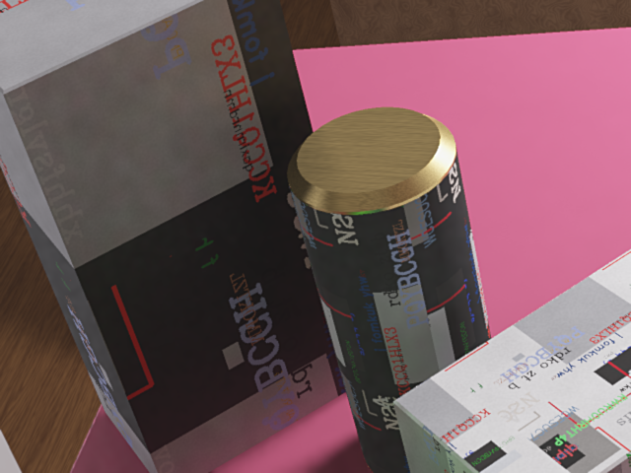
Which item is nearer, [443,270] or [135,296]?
[443,270]

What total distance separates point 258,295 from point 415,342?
75mm

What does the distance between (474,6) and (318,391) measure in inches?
35.69

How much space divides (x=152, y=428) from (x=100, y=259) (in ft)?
0.250

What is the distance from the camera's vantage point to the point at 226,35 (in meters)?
0.448

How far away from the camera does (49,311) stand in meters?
2.197

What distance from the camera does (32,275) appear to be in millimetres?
2282

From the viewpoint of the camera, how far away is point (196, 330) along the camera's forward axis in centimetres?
49.6

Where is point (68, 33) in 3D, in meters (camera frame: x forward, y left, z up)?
(0.438, 0.076, 0.063)

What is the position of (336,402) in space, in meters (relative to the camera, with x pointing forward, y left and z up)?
(0.546, -0.008, -0.064)

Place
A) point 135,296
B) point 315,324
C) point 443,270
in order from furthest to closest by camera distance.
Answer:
point 315,324, point 135,296, point 443,270

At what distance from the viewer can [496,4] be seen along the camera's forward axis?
1.380 m

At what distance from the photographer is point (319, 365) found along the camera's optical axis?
53.4 cm

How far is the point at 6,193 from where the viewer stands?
249.0 cm

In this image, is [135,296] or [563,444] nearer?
[563,444]

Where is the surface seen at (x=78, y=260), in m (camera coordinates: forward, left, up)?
(0.457, 0.076, -0.008)

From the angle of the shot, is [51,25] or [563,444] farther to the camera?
[51,25]

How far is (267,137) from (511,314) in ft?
0.475

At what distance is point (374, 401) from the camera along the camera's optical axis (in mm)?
473

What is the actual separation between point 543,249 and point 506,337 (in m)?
0.159

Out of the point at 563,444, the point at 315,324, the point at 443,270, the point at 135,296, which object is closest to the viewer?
the point at 563,444

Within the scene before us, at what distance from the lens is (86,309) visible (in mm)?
478

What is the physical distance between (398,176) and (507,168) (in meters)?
0.228
